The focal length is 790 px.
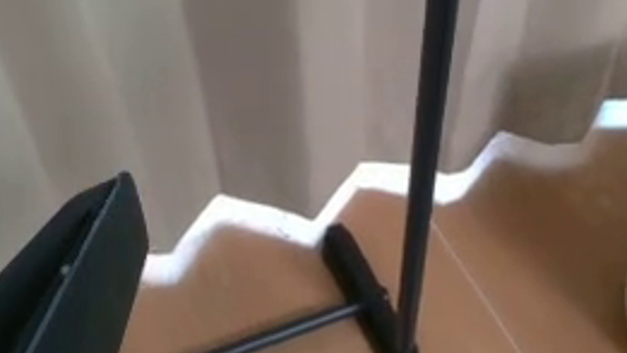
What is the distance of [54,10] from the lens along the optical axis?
68.1cm

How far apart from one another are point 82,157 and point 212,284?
21.7cm

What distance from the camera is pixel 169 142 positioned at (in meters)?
0.850

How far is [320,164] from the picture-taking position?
92.6cm

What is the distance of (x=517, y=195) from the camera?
1.035 metres

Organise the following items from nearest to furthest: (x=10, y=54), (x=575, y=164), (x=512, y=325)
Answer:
1. (x=10, y=54)
2. (x=512, y=325)
3. (x=575, y=164)

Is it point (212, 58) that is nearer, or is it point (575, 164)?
point (212, 58)

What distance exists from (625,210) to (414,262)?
1.487 ft

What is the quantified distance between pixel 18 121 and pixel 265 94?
0.798 ft

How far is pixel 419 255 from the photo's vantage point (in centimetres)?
69.1

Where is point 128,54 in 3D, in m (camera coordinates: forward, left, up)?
(0.752, 0.170, 0.112)

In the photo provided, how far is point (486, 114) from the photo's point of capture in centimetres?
98.8

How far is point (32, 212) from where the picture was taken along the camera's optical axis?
83.9cm

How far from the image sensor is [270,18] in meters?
0.781

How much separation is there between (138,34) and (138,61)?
2.7 cm

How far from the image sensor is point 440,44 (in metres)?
0.524

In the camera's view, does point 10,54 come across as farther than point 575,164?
No

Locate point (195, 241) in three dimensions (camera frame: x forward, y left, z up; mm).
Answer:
(970, 143, -80)

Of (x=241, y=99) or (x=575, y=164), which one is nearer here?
(x=241, y=99)

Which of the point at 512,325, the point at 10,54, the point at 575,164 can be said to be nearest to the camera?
the point at 10,54

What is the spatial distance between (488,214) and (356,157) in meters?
0.191

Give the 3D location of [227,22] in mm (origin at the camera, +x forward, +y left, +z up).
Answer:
(789, 83, 149)

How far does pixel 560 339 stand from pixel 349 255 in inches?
10.33
